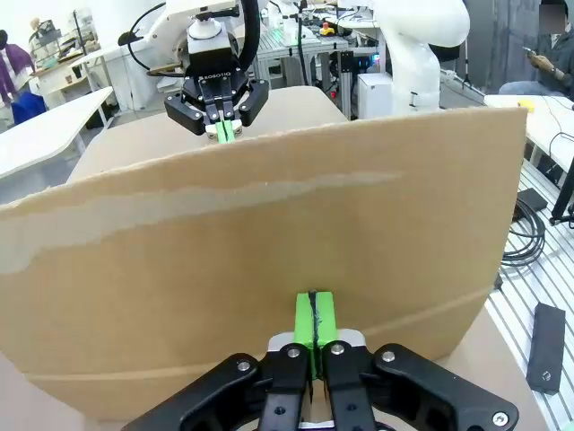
What's the range from the camera to the surface at [96, 73]?
It's about 288.1 cm away.
The surface at [396, 367] vs the surface at [145, 347]: is the first one farther from the camera?
nope
What's the distance from my viewpoint to the surface at [102, 64]?
Roughly 280.0 cm from the viewpoint.
depth from camera for the surface at [462, 233]
Around 14.8 cm.
Please tell me whether the surface at [230, 164] or the surface at [77, 118] is farther from the camera.
The surface at [77, 118] sits farther back.
Give me the direct distance from the surface at [77, 118] to the surface at [230, 164].
About 115.9 cm apart.
